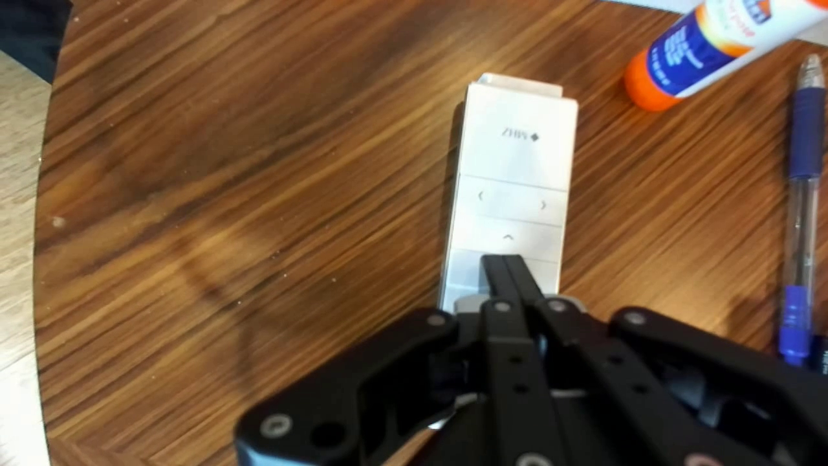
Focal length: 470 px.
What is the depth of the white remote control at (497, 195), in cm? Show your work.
True size: about 4.6 cm
Edges: (449, 190), (567, 203)
Size in the image = sqrt((567 - 449)^2 + (203 - 190)^2) = 119 px
Depth = focal length * true size / size in the image = 470 * 4.6 / 119 = 18.2 cm
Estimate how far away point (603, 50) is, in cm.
20.5
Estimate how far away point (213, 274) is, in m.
0.178
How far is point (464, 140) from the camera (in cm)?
18.1
